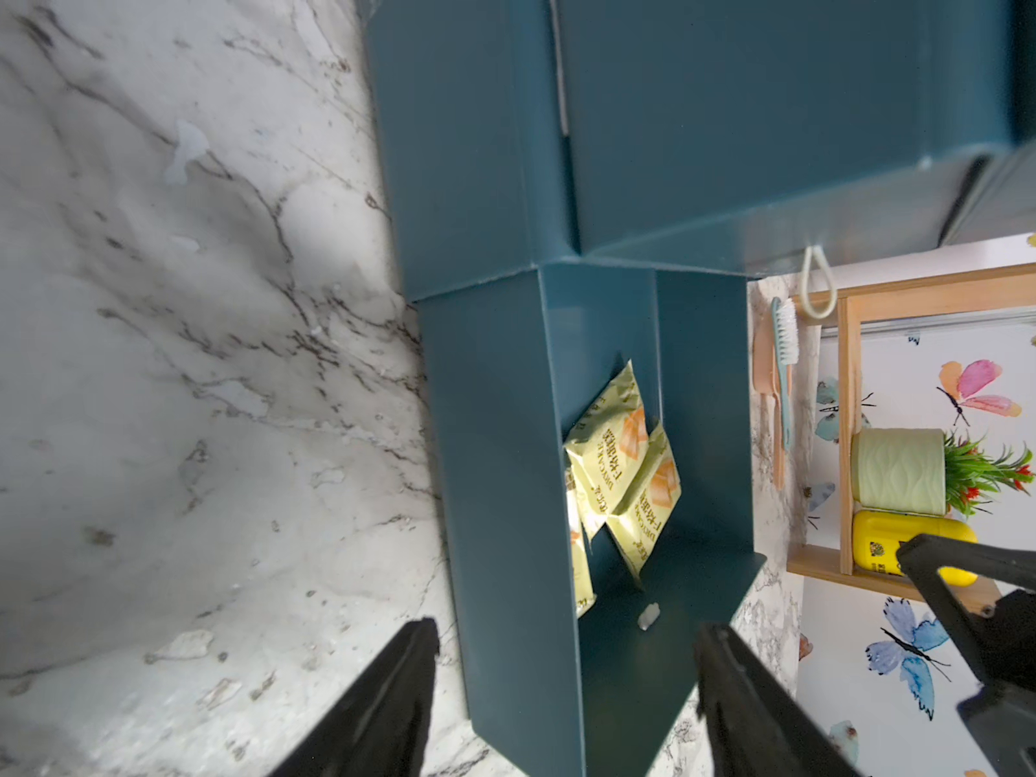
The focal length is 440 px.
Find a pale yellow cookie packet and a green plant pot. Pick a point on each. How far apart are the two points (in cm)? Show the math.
Pale yellow cookie packet: at (605, 443), depth ~ 21.1 cm
Green plant pot: at (898, 457), depth ~ 54.1 cm
Difference across the image ~ 39.8 cm
Depth difference = 54.1 - 21.1 = 33.0 cm
Distance = sqrt(difference across the image**2 + depth difference**2) = sqrt(39.8**2 + 33.0**2) = 51.7 cm
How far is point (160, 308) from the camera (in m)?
0.104
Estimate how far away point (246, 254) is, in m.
0.118
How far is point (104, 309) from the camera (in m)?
0.097
